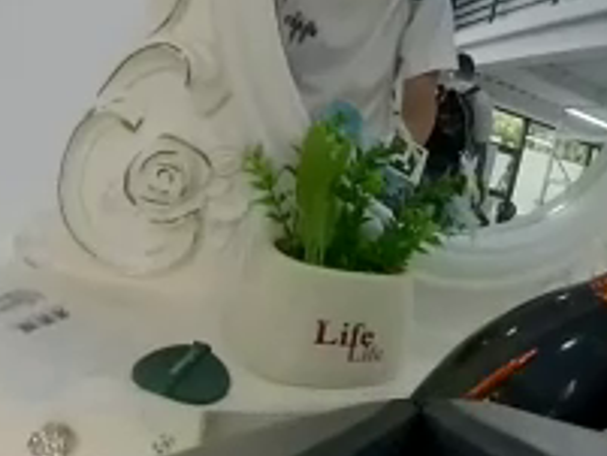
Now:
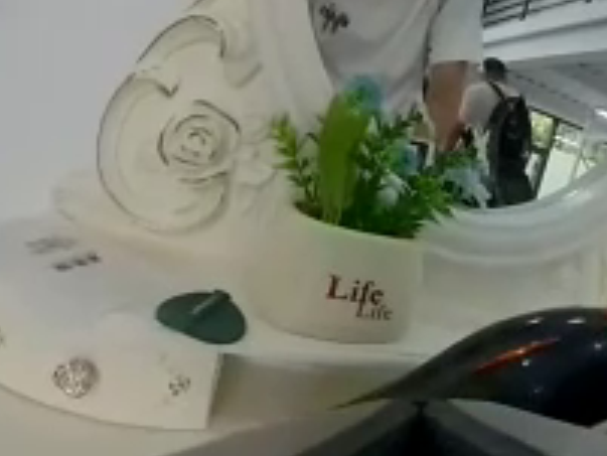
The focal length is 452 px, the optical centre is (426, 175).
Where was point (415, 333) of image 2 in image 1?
[408, 370]
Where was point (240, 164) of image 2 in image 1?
[212, 200]
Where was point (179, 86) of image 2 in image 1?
[144, 119]
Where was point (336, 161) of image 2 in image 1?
[317, 196]
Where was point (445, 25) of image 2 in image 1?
[417, 35]
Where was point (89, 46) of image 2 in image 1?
[44, 80]
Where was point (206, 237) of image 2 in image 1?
[180, 279]
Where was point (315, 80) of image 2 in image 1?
[288, 105]
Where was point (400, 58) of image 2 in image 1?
[370, 69]
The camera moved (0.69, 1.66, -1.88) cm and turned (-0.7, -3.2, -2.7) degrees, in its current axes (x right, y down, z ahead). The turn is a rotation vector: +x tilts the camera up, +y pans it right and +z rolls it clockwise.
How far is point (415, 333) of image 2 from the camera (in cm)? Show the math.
Match in image 1: (408, 370)
Lens distortion: too large to triangulate
Depth by eye ≈ 35.2 cm
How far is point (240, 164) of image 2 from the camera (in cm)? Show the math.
Match in image 1: (212, 200)
Lens distortion: too large to triangulate
Depth by eye ≈ 36.3 cm
